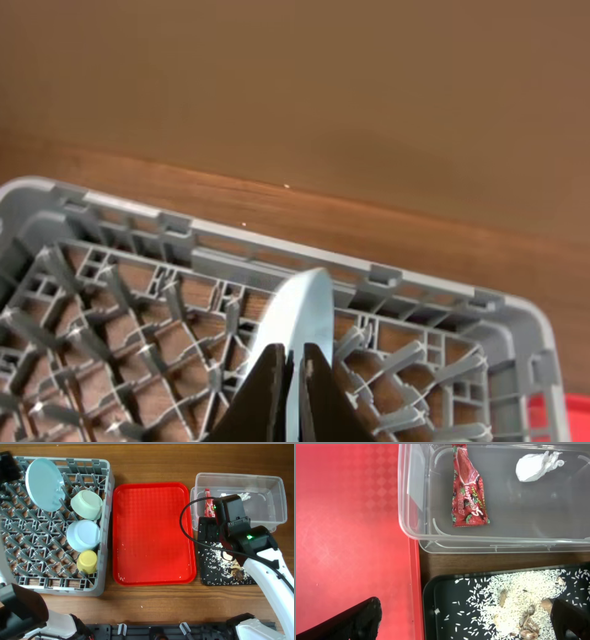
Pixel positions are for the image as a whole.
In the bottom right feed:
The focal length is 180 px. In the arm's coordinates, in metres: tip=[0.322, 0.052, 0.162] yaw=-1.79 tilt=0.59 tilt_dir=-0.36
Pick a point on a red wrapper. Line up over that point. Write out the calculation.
Red wrapper: at (467, 492)
Going straight down, the gripper lands at: (455, 582)
Error right in the image ≈ 0.016 m
Error up in the image ≈ 0.133 m
Image right, in the arm's axes = (cos(yaw), sin(yaw)) = (cos(-1.79), sin(-1.79)) = (-0.217, -0.976)
Image up, in the arm's axes = (-sin(yaw), cos(yaw)) = (0.976, -0.217)
Move = error right × image right + error up × image up = 0.016 × (-0.217, -0.976) + 0.133 × (0.976, -0.217) = (0.126, -0.044) m
New position = tip + move = (0.322, 0.052) + (0.126, -0.044) = (0.448, 0.008) m
Length of the move = √(0.126² + (-0.044)²) = 0.133 m
Already lined up (within 0.02 m)? 0.133 ≥ 0.02, so no
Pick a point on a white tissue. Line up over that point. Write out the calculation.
White tissue: at (536, 465)
Going straight down, the gripper lands at: (455, 582)
Error right in the image ≈ 0.116 m
Error up in the image ≈ 0.171 m
Image right, in the arm's axes = (cos(yaw), sin(yaw)) = (cos(-1.79), sin(-1.79)) = (-0.217, -0.976)
Image up, in the arm's axes = (-sin(yaw), cos(yaw)) = (0.976, -0.217)
Move = error right × image right + error up × image up = 0.116 × (-0.217, -0.976) + 0.171 × (0.976, -0.217) = (0.142, -0.150) m
New position = tip + move = (0.322, 0.052) + (0.142, -0.150) = (0.464, -0.098) m
Length of the move = √(0.142² + (-0.150)²) = 0.207 m
Already lined up (within 0.02 m)? 0.207 ≥ 0.02, so no
